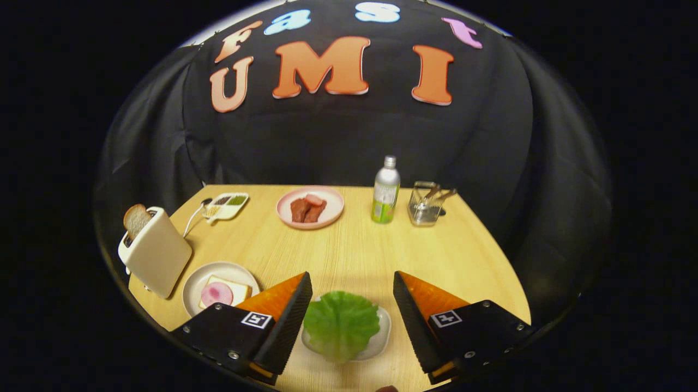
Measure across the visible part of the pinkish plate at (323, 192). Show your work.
Actual size ≈ 20.5 cm
Opposite edges: (276, 207), (343, 207)
Apparent size = 343 - 276 = 67 px
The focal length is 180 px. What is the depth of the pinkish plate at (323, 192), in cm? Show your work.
Distance from the camera = focal length * actual size / apparent size = 180 * 20.5 / 67 = 55.1 cm
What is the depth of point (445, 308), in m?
0.077
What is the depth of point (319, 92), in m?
0.506
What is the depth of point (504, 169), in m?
0.567
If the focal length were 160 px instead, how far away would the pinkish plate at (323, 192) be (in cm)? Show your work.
Distance from the camera = focal length * actual size / apparent size = 160 * 20.5 / 67 = 49.0 cm
